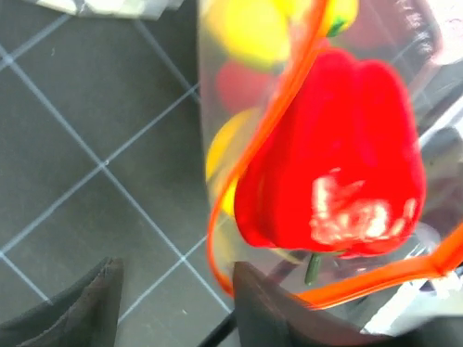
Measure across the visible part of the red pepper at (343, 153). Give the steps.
Actual span ≈ 6.1 cm
Opposite edges: (265, 144), (421, 163)
Span in the image = √((421 − 265)² + (163 − 144)²) = 157 px
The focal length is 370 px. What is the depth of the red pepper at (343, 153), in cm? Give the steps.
Distance from the camera = focal length × actual span / span in the image = 370 × 6.1 / 157 = 14.4 cm
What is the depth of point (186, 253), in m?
0.332
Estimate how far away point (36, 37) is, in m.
0.290
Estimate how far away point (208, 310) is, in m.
0.341
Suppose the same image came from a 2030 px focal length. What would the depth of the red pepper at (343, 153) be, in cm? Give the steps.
Distance from the camera = focal length × actual span / span in the image = 2030 × 6.1 / 157 = 78.9 cm
